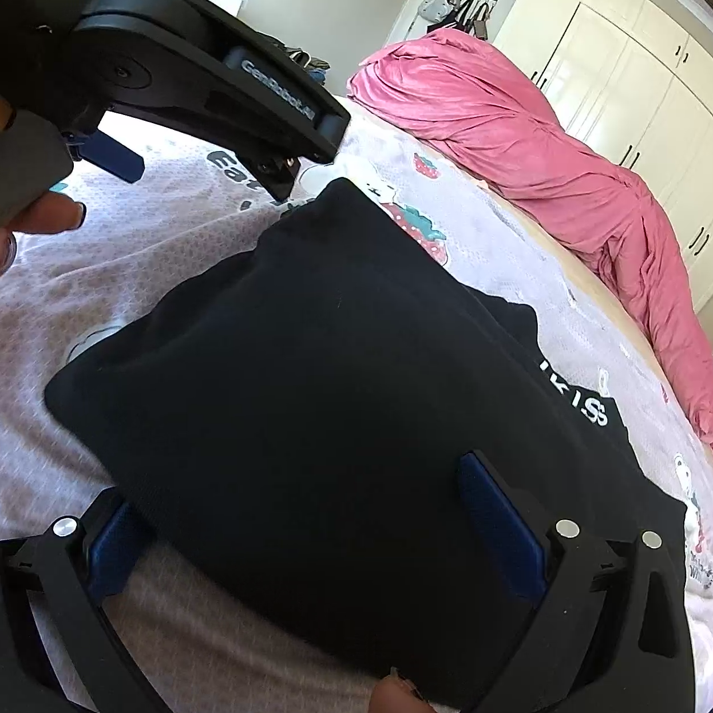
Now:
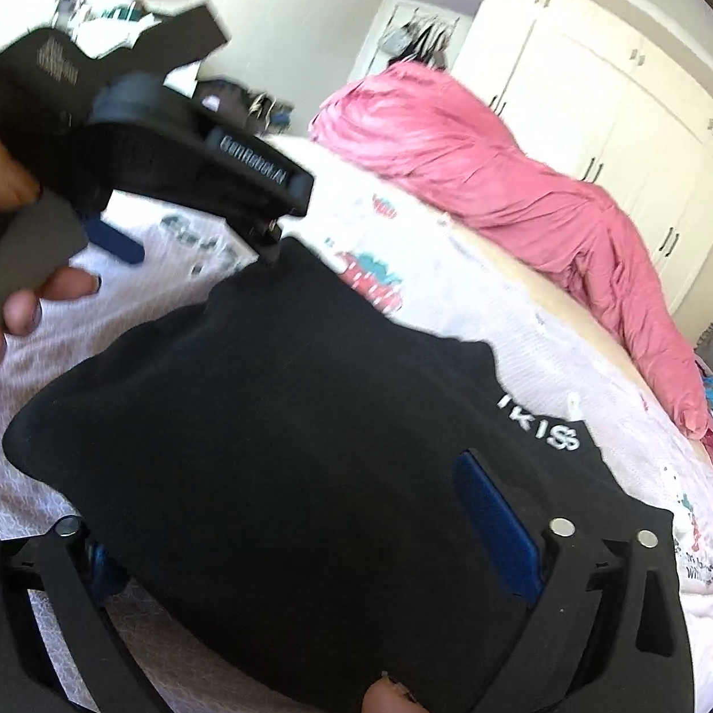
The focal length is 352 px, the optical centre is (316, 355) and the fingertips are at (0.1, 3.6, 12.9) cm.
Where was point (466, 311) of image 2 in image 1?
[505, 275]
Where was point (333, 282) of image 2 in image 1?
[391, 227]
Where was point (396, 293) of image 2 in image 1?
[441, 248]
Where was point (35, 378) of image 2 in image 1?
[73, 304]
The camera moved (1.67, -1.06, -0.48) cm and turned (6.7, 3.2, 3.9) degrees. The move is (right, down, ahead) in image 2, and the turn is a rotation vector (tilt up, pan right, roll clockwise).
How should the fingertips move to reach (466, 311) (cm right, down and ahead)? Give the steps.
Match in image 1: (505, 275)
Lens distortion: too large to triangulate
Estimated depth ~ 33.4 cm
Right of the camera ~ 15.2 cm
Down from the camera ~ -4.5 cm
From the fingertips = (right, down, depth) - fingertips = (15.2, -4.5, 33.4) - (0.1, 3.6, 12.9) = (15.1, -8.1, 20.5) cm
Between the fingers? no
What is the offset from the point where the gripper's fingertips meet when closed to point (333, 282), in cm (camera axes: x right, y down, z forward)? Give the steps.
Match in image 1: (391, 227)
Lens distortion: too large to triangulate
Estimated depth ~ 21.0 cm
Right of the camera = (x - centre x) * depth / focal length = (333 - 316) * 21.0 / 352 = 1.0 cm
Down from the camera = (y - centre y) * depth / focal length = (282 - 355) * 21.0 / 352 = -4.4 cm
From the fingertips = (right, down, depth) - fingertips = (1.0, -4.4, 21.0) - (0.1, 3.6, 12.9) = (0.9, -8.0, 8.1) cm
Between the fingers? no
